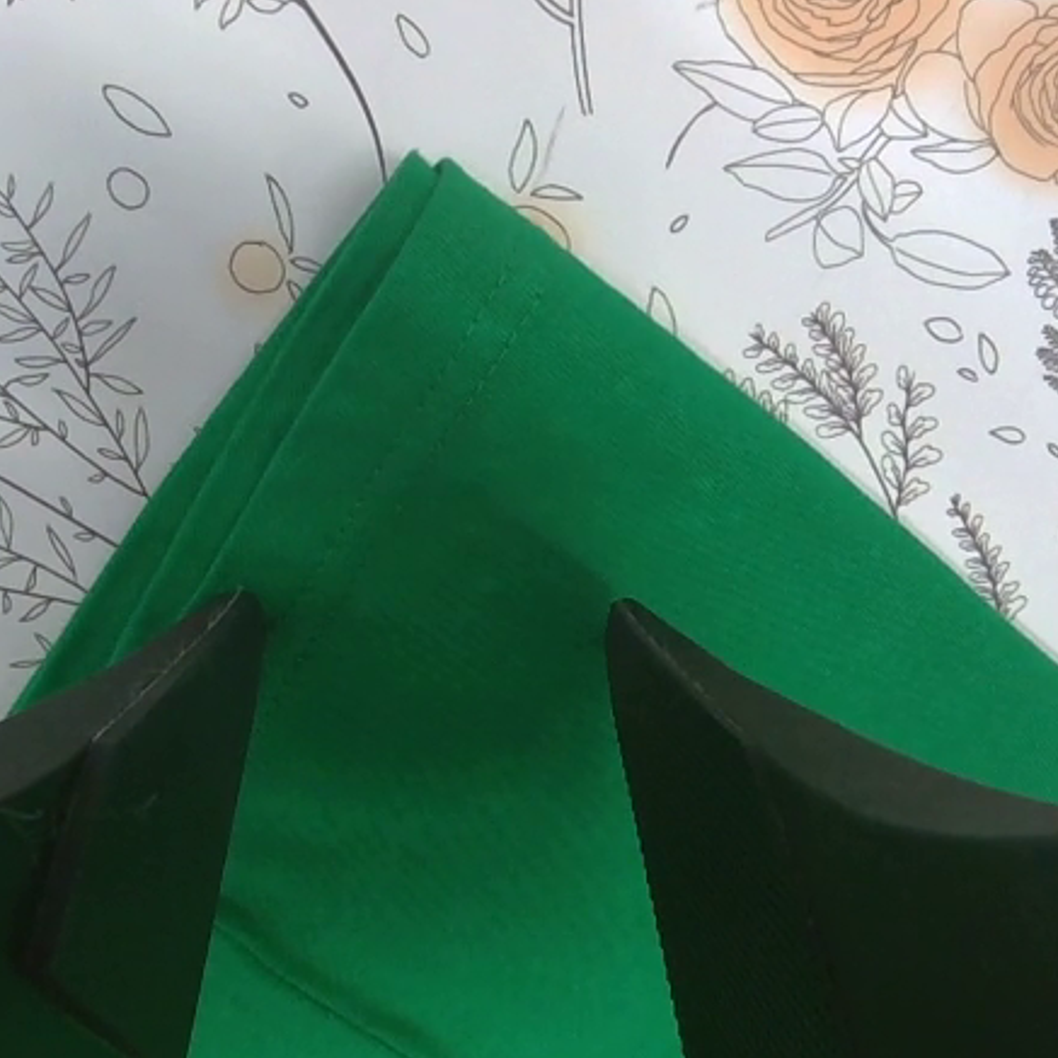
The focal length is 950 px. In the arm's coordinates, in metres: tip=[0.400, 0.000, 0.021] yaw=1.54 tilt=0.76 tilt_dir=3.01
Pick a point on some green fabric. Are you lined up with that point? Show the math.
Green fabric: pixel (466, 453)
Going straight down, the gripper lands at: (423, 614)
Offset right in the picture ≈ 0.006 m
Offset up in the picture ≈ 0.026 m
Picture right, in the arm's axes = (cos(yaw), sin(yaw)) = (cos(1.54), sin(1.54)) = (0.031, 1.000)
Picture up, in the arm's axes = (-sin(yaw), cos(yaw)) = (-1.000, 0.031)
Move = offset right × picture right + offset up × picture up = 0.006 × (0.031, 1.000) + 0.026 × (-1.000, 0.031) = (-0.026, 0.007) m
Goal = tip + move = (0.400, 0.000) + (-0.026, 0.007) = (0.374, 0.007) m
Distance to move = √((-0.026)² + 0.007²) = 0.027 m
Lined up (within 0.02 m)? 0.027 ≥ 0.02, so no
